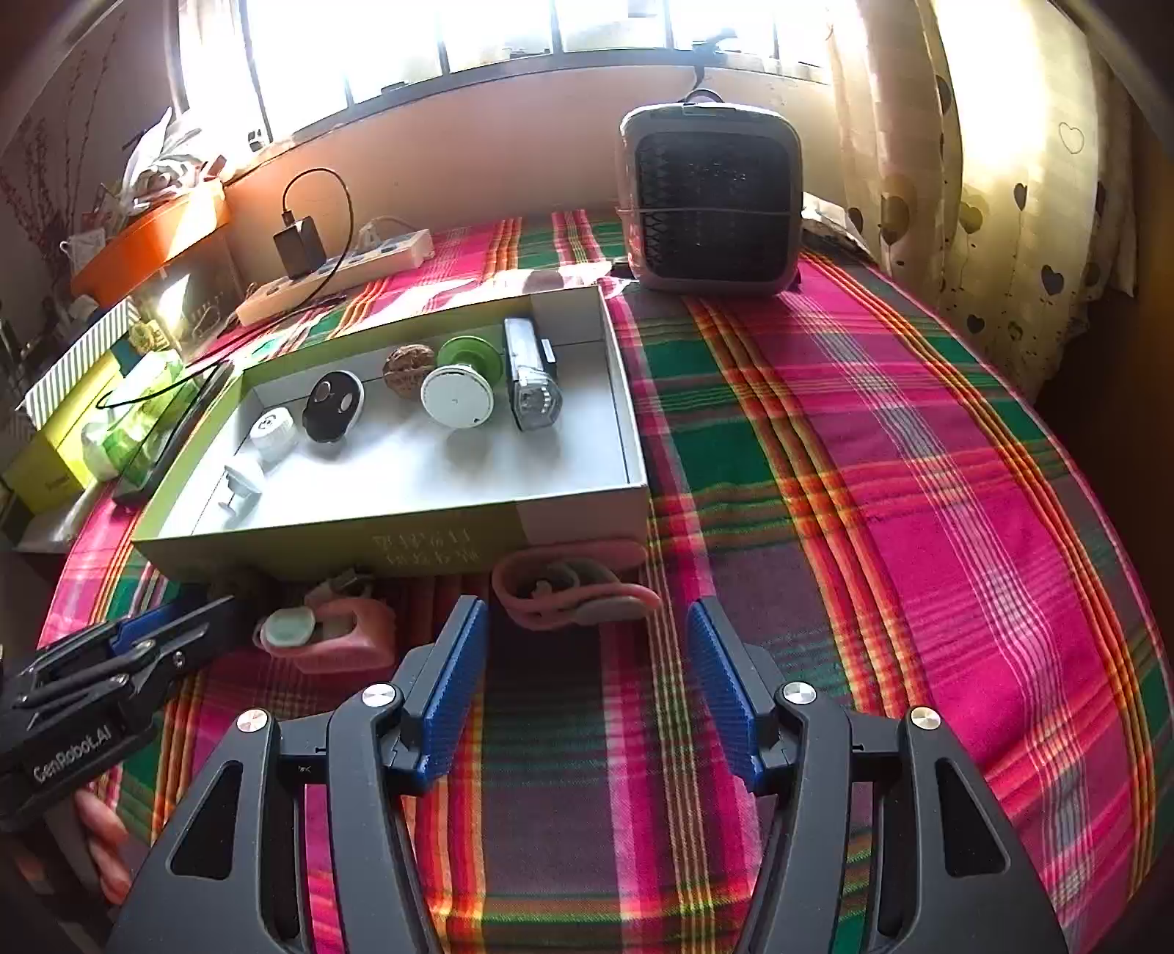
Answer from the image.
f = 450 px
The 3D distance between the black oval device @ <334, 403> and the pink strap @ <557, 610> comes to 0.17 m.
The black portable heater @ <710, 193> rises 0.12 m from the table.
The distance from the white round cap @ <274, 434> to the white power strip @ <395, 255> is 0.27 m.
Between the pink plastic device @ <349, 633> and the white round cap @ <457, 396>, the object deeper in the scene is the white round cap.
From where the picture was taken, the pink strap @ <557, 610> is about 0.13 m away.
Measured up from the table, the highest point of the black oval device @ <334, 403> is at 0.03 m.
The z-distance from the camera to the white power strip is 0.38 m.
